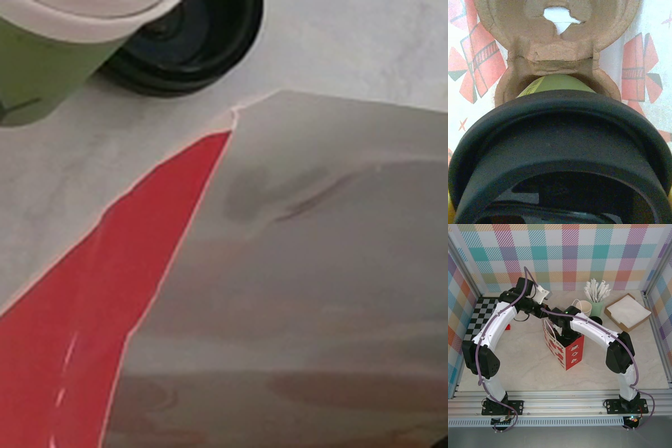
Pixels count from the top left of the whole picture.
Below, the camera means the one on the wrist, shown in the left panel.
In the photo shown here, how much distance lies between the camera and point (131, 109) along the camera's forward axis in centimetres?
40.3

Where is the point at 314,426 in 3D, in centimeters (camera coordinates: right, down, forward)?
(2.3, 5.3, 23.3)

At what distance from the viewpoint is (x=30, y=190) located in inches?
14.41

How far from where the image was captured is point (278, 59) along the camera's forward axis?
1.487 ft

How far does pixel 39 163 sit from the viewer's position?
372mm

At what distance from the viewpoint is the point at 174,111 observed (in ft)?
1.357

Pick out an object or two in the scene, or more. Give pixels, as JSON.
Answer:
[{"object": "red paper bag", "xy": [10, 431]}]

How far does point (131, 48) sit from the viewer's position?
14.97 inches

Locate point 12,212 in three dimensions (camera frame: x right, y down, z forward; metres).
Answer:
(-0.087, -0.005, 0.359)

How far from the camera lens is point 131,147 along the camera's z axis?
396 millimetres

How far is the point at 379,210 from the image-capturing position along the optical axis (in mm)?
158
